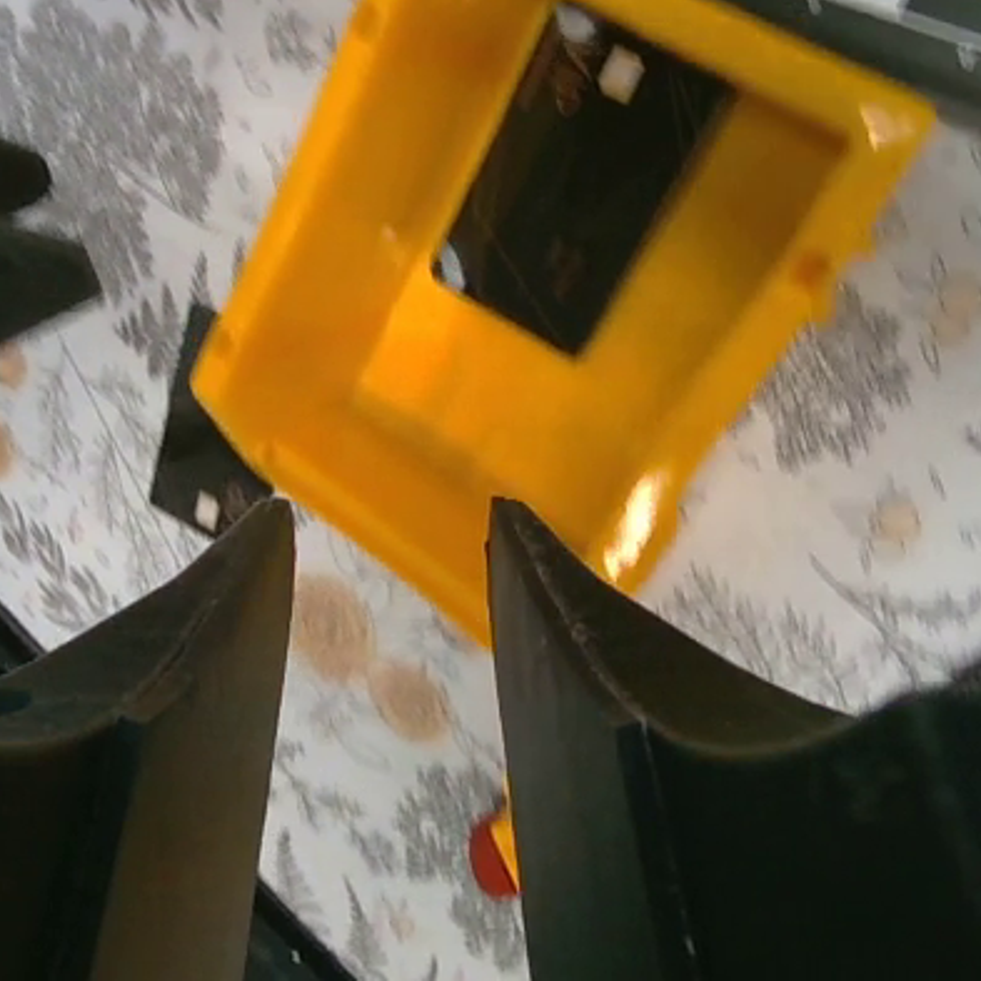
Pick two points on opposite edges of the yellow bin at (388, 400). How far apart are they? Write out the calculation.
Actual size ≈ 11.8 cm
Edge pixels: (289, 169), (752, 393)
Size in pixels = sqrt((752 - 289)^2 + (393 - 169)^2) = 514 px
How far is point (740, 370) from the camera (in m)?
0.196
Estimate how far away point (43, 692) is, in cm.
7.6
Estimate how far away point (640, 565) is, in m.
0.220
